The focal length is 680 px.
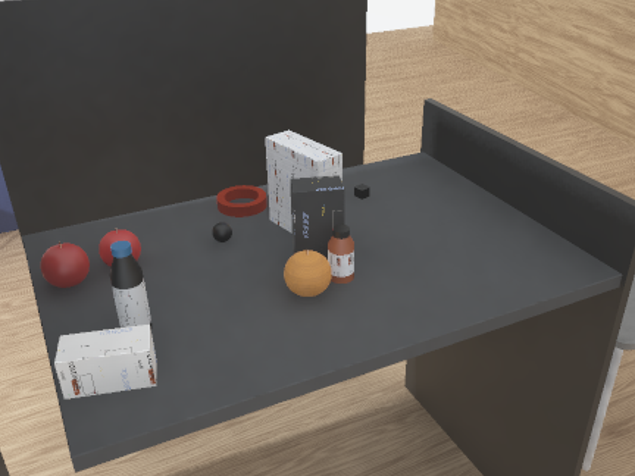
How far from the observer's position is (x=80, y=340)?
97.9 centimetres

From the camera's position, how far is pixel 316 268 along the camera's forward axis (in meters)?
1.145

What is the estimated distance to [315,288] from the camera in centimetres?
115.0

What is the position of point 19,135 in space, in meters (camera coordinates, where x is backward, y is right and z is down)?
(-1.644, -0.714, -0.245)

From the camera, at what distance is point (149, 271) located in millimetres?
1270

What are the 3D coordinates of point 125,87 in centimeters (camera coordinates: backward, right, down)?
(-170.2, -47.6, -37.4)

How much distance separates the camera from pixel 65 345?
96.8cm

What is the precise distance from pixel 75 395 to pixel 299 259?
41.4cm

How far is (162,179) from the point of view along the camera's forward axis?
72.90 inches

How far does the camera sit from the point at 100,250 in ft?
4.101

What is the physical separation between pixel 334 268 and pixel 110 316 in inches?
15.49

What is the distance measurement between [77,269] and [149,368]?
0.315 m

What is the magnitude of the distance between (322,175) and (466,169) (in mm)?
488

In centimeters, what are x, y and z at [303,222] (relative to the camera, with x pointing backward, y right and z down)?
(-121.3, -2.5, -2.7)

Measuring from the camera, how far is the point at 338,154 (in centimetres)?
126.5

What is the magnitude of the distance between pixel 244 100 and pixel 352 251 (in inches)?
31.89

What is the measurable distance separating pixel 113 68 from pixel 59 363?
3.114ft

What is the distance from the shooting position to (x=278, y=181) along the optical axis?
1362mm
